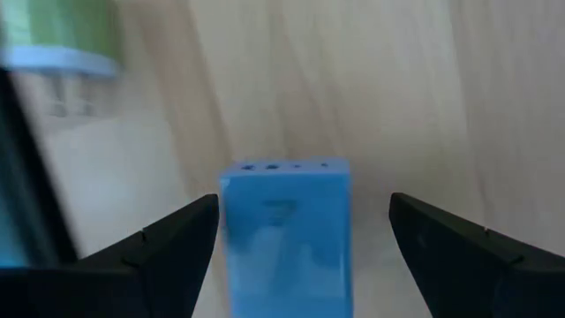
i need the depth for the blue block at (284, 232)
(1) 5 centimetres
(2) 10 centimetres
2
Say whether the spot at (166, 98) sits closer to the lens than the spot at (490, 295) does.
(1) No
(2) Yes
1
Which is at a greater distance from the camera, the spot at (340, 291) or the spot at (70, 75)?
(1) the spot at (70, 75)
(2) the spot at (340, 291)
1
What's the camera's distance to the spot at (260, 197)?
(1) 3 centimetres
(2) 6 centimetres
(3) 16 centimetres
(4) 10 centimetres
4
